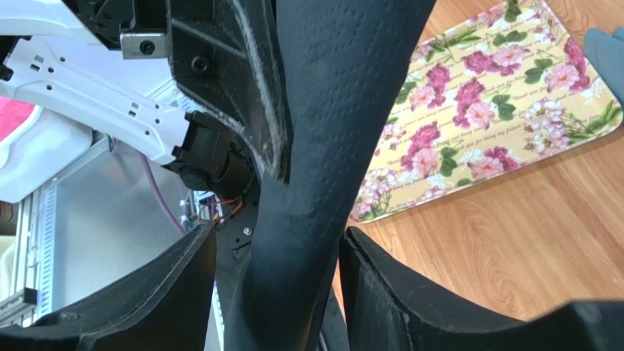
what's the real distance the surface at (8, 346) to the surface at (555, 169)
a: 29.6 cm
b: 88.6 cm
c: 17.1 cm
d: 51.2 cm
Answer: d
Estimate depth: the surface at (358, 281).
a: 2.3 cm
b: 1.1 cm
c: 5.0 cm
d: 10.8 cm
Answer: d
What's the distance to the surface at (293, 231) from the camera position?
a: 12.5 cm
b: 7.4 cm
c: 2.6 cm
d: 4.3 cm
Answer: a
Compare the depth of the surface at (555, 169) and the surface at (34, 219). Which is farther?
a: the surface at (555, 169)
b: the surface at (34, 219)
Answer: b
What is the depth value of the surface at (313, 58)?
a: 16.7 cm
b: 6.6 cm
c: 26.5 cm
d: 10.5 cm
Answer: d
